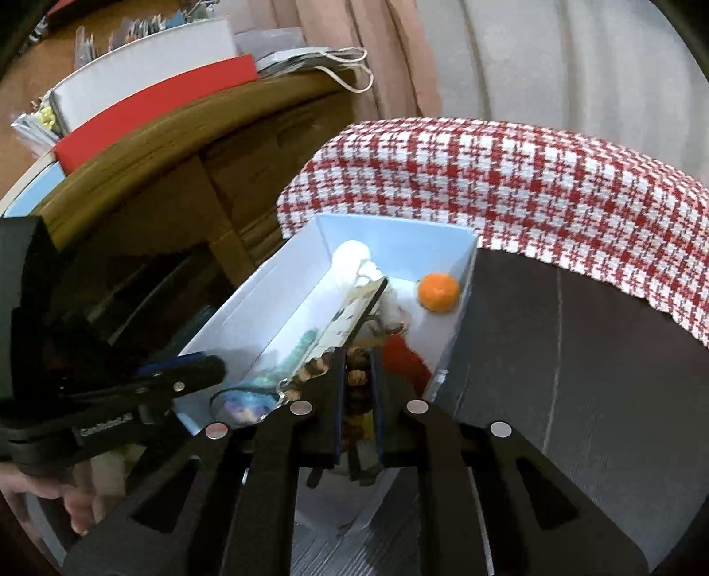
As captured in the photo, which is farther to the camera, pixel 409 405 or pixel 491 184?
pixel 491 184

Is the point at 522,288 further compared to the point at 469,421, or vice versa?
the point at 522,288

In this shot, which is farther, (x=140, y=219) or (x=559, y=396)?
(x=140, y=219)

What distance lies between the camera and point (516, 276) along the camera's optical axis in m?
0.23

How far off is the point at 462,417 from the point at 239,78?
42.0 cm

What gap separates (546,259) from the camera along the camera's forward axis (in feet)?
0.77

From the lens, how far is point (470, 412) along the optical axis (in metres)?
0.16

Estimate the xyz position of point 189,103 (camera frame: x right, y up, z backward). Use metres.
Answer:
(-0.175, 0.195, -0.199)

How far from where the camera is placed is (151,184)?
0.761ft

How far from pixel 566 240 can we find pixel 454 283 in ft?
0.47

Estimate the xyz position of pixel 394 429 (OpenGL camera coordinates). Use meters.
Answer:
(0.012, -0.043, -0.074)

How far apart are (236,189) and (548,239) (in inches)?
15.83

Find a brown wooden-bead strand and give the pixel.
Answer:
(355, 377)

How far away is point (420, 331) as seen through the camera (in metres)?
0.21

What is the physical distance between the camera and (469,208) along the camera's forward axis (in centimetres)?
24.6

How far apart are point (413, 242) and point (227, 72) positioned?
0.30 m

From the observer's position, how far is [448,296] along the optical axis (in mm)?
205

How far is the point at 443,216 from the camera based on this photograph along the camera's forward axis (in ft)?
0.88
